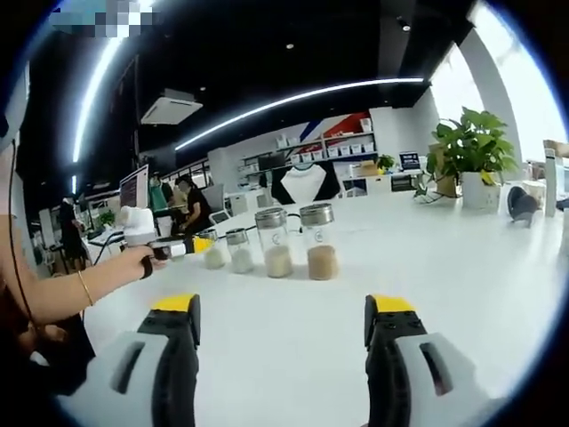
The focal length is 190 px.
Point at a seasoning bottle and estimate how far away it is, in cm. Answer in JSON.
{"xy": [269, 220], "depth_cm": 31.5}
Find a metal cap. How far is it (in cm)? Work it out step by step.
Pixel: (318, 213)
Edge pixels: (301, 217), (332, 212)
Apparent span = sqrt((332 - 301)^2 + (217 - 212)^2) = 31 px
True span: about 5.0 cm
Distance = focal length * true span / apparent span = 190 * 5.0 / 31 = 30.6 cm
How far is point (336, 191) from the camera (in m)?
1.160
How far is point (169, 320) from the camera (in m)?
0.071
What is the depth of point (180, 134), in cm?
412.3
